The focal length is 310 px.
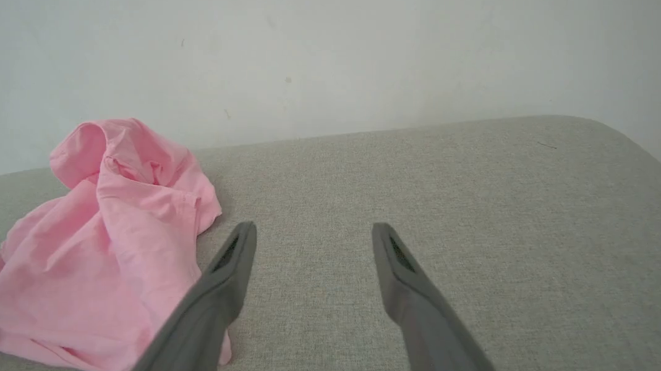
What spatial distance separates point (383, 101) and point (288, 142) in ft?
0.625

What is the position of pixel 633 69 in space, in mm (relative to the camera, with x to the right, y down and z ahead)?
(467, -180, 473)

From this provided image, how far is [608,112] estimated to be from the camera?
52.1cm

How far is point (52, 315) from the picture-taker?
0.223 metres

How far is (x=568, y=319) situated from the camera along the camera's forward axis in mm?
203

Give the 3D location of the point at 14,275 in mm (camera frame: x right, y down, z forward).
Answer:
(-254, 73, 221)

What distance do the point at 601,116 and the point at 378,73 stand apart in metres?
0.392

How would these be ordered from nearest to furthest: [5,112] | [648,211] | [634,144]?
[648,211] < [634,144] < [5,112]

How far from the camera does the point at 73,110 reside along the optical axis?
0.552 m

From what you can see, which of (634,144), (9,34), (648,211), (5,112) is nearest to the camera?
(648,211)

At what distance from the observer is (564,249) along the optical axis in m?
0.245

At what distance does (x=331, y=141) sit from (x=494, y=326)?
293 millimetres

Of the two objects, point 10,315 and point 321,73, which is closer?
point 10,315

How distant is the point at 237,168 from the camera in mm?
385

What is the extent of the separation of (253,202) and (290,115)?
270 mm

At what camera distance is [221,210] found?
296 mm

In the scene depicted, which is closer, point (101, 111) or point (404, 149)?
point (404, 149)

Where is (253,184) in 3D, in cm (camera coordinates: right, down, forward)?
(-8.9, -0.1, 34.7)

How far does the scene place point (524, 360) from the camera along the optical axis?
18.7 centimetres

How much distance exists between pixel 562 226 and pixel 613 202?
0.069 m

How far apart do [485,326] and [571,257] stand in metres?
0.098

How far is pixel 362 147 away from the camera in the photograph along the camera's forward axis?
39.6 cm

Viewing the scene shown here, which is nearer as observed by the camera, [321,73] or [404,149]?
[404,149]
